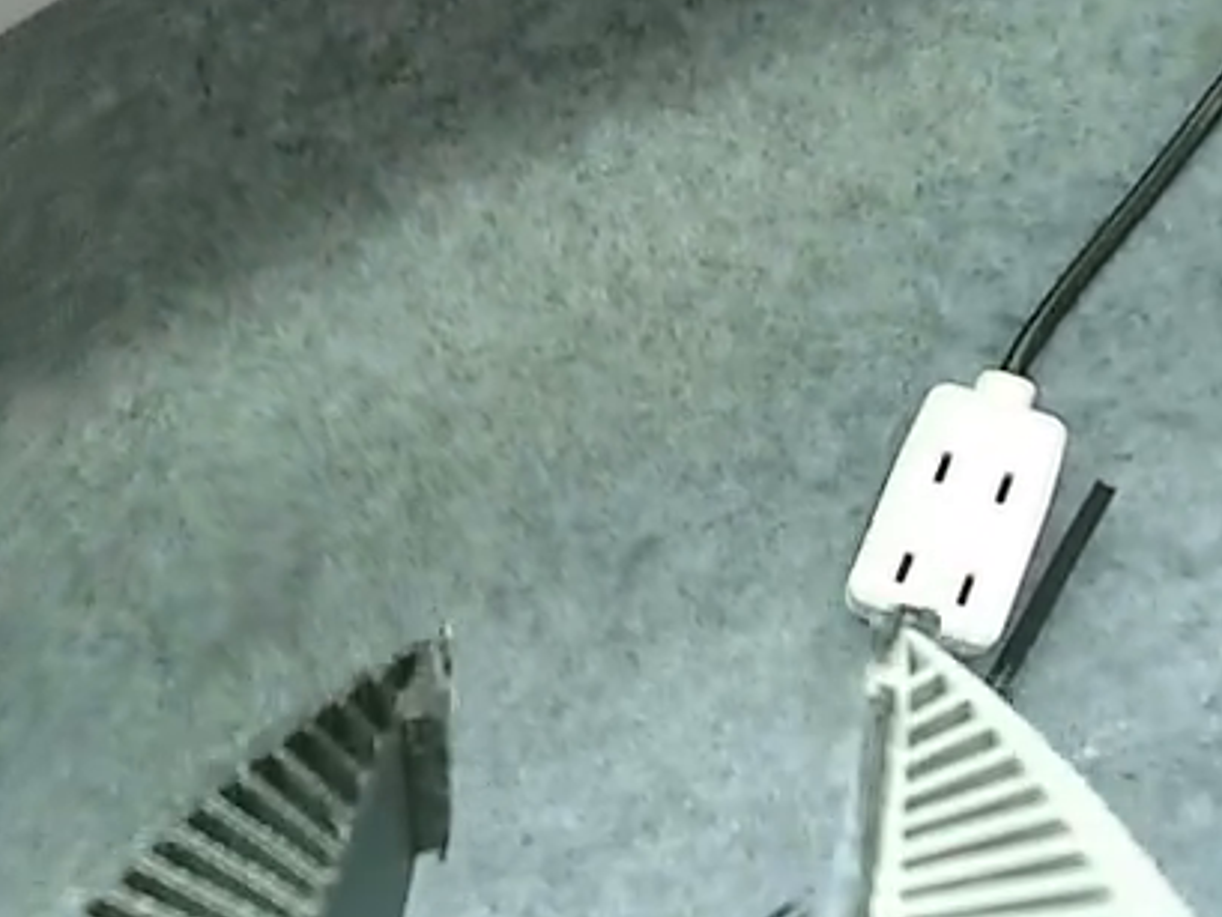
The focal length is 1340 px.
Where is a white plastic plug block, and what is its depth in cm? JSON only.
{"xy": [960, 515], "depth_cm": 26.1}
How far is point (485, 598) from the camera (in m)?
0.30
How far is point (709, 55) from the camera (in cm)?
31.3
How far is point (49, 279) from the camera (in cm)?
35.0
